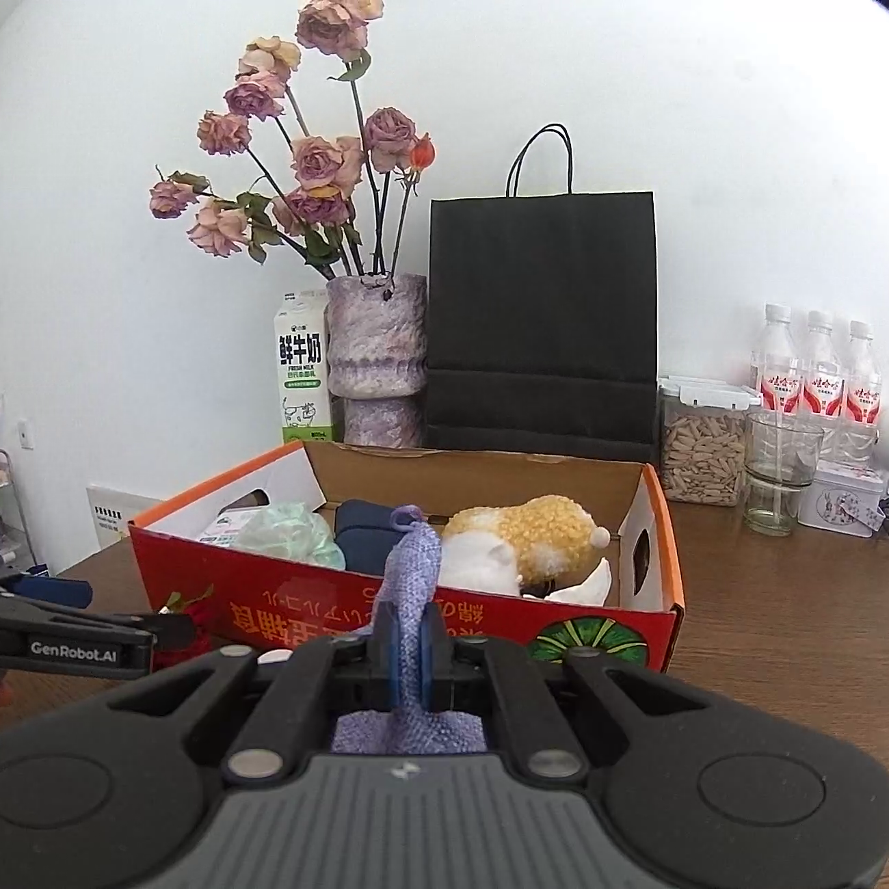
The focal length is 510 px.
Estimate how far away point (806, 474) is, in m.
0.371
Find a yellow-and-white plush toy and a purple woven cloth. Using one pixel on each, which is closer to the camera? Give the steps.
Yellow-and-white plush toy: at (552, 535), depth ≈ 30.2 cm
Purple woven cloth: at (415, 591), depth ≈ 13.0 cm
Compare the depths: 13.0 < 30.2
Answer: purple woven cloth
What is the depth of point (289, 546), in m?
0.269
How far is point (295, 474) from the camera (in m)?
0.475
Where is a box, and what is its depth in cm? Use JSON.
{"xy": [267, 603], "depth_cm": 26.8}
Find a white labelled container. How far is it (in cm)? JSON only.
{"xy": [841, 492], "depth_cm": 38.0}
